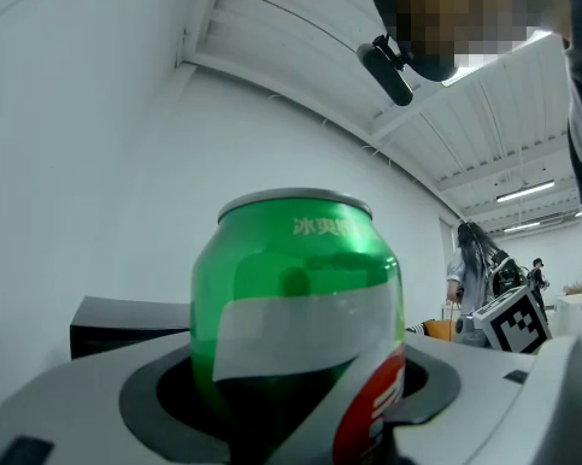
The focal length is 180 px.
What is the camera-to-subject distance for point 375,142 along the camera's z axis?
179.6cm

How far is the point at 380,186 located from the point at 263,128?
139.3 centimetres

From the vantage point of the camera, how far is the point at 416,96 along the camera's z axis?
49.35 inches

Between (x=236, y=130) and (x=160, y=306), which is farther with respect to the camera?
(x=236, y=130)

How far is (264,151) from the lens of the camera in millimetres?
1299

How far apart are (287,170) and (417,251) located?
195.9 cm

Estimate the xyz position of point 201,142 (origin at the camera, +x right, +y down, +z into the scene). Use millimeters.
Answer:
(-598, -606, 1084)

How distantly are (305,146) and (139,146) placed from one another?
4.081ft

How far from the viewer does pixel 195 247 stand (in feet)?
3.148

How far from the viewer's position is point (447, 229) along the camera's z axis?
297.8 cm

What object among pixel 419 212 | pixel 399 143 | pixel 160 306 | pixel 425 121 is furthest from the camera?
pixel 419 212

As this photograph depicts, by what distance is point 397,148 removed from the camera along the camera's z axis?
2018 mm

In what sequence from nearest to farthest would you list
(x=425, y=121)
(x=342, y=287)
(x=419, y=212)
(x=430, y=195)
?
(x=342, y=287) < (x=425, y=121) < (x=419, y=212) < (x=430, y=195)

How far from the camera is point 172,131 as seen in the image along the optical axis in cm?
99.4

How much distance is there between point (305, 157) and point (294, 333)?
61.75 inches

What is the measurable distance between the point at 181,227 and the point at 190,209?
4.78 inches

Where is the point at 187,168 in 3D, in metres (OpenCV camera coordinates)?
(-0.643, -0.403, 1.011)

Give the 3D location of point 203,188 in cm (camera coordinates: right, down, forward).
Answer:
(-53.9, -27.1, 103.9)

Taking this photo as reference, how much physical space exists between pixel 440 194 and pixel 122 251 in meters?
3.980

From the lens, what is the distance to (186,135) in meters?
1.038

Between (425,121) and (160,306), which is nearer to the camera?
(160,306)

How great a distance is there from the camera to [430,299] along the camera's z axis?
2085 millimetres

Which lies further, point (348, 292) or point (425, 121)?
point (425, 121)
